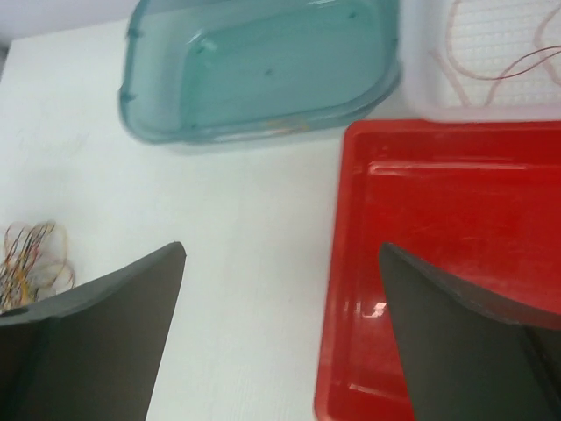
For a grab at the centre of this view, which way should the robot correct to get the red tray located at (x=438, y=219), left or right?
right
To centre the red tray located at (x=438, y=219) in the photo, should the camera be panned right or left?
right
